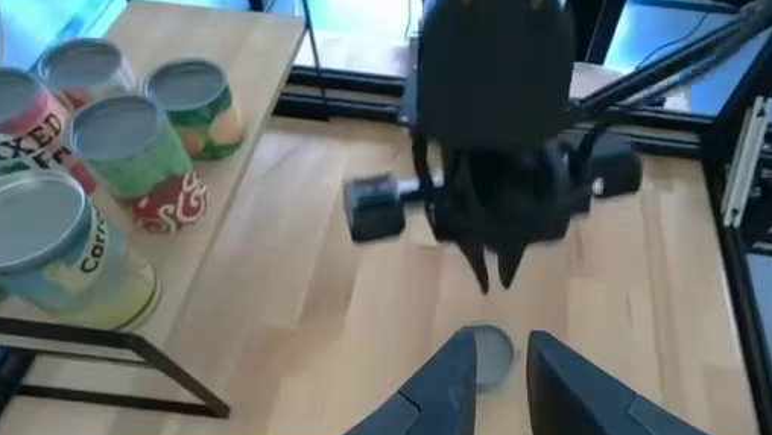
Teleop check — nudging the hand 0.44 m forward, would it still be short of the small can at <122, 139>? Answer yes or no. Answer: No
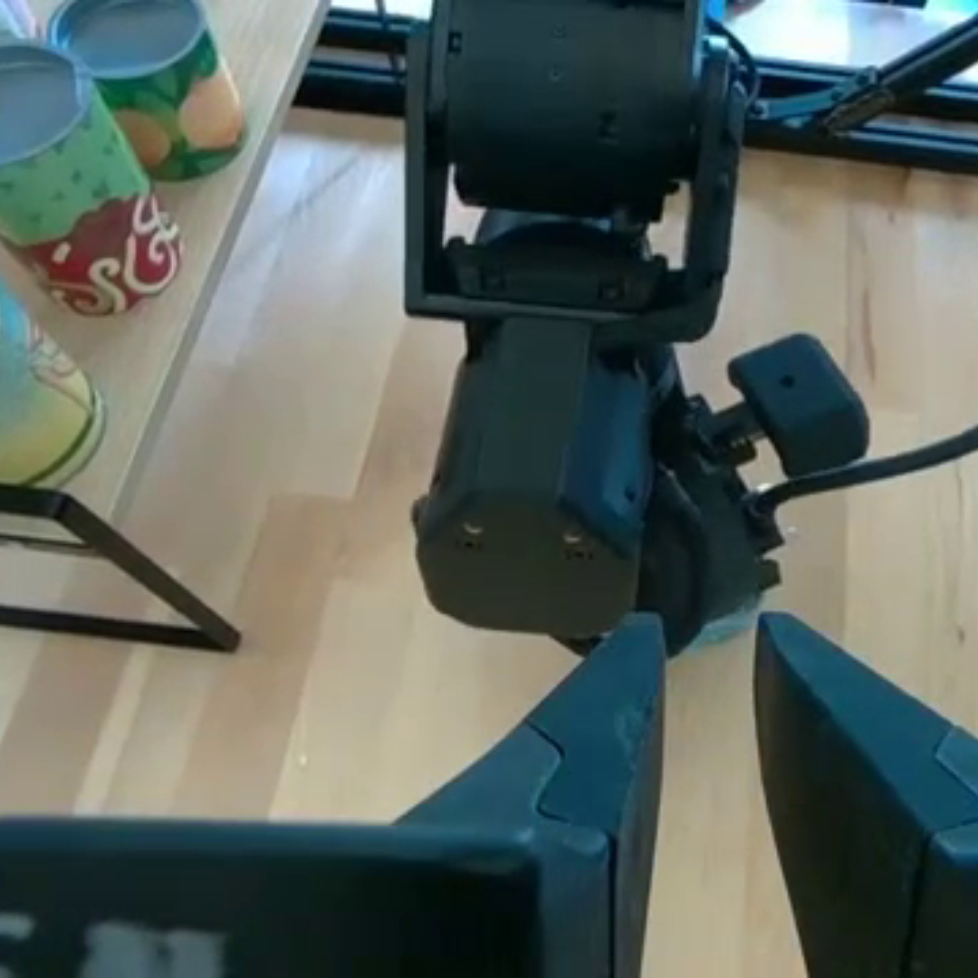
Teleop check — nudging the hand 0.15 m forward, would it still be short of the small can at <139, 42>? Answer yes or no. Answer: Yes
